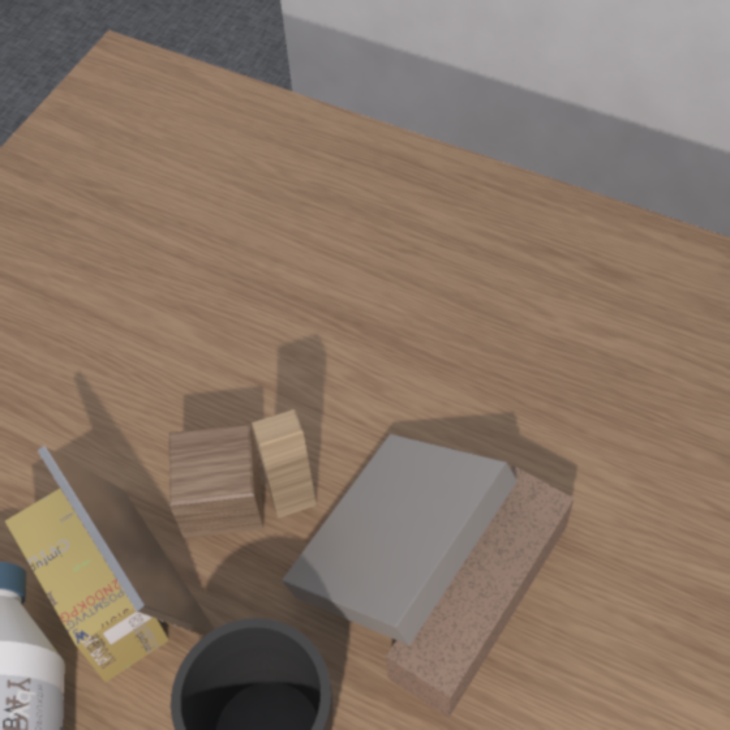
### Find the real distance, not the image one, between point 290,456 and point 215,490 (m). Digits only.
0.043

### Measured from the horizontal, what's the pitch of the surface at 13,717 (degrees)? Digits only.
40

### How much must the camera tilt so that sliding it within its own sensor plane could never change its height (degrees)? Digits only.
33

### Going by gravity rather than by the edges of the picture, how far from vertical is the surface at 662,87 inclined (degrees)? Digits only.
0

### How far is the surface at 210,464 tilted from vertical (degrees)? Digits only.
90

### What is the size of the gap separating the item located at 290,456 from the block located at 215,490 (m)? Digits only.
0.005

